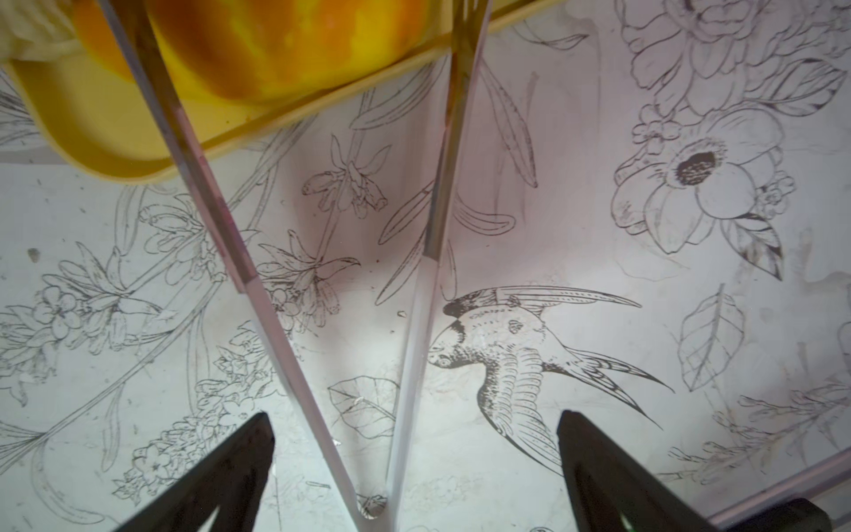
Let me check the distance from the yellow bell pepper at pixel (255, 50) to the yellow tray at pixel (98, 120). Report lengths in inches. 3.3
